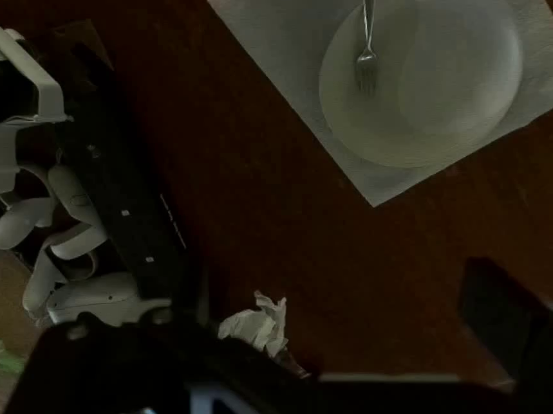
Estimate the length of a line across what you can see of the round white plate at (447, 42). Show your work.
Physical span ~ 21.8 cm
Opposite edges: (320, 78), (520, 78)
Span in pixels = 520 - 320 = 200 px
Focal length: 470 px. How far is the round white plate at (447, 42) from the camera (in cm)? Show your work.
Depth = focal length * physical span / span in pixels = 470 * 21.8 / 200 = 51.2 cm
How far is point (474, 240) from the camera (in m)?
0.685
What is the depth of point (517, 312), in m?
0.127
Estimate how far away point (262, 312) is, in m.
0.812
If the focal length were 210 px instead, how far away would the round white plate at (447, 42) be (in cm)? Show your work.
Depth = focal length * physical span / span in pixels = 210 * 21.8 / 200 = 22.9 cm
